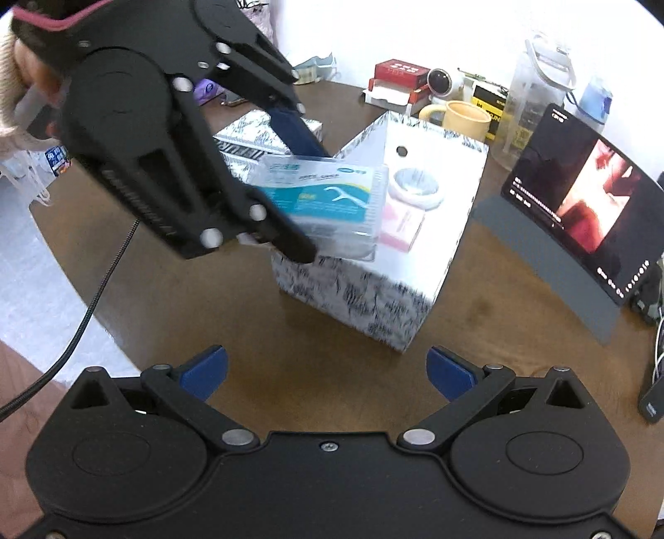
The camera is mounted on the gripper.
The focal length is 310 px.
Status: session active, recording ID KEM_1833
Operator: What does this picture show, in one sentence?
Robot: A black gripper holds a clear plastic case with a blue and white label over an open patterned box on a brown table.
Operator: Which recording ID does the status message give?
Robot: The recording ID is KEM_1833.
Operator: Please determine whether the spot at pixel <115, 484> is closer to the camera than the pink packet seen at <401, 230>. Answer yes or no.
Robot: yes
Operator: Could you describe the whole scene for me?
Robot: A brown table holds an open white box with a dark floral pattern, and a black gripper is holding a clear plastic case over it. Behind the box are a yellow mug, some small red and white boxes and a clear jug, while a tablet with a lit screen stands on the right. Another black gripper with blue pads on its tips fills the bottom of the view.
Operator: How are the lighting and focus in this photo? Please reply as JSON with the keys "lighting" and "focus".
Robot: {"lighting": "bright, with a washed-out white background", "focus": "mostly clear"}
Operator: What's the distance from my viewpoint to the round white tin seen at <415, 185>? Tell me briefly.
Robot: It's roughly 15.7 inches from the lens.
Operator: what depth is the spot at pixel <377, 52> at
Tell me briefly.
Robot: 24.5 inches or so.
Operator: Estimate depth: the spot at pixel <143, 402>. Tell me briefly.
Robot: The depth is 2.9 inches.
